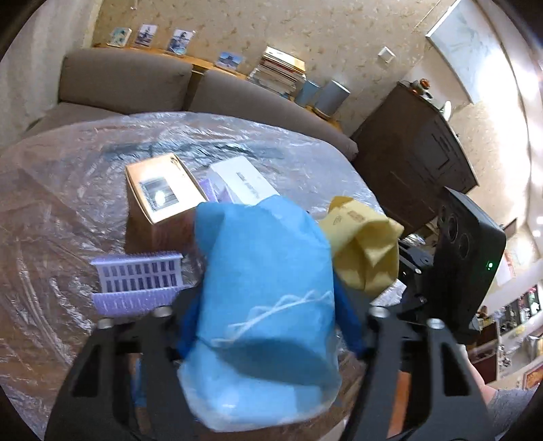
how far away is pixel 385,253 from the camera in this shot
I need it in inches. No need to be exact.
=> Roughly 5 in.
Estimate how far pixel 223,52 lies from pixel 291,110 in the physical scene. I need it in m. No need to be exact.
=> Estimated: 0.56 m.
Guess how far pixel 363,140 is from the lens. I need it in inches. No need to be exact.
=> Somewhere near 46 in.
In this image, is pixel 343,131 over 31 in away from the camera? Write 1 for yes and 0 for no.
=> 1
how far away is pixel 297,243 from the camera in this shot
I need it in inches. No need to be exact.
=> Roughly 4 in.
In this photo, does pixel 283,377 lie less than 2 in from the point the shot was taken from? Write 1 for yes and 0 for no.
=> 0
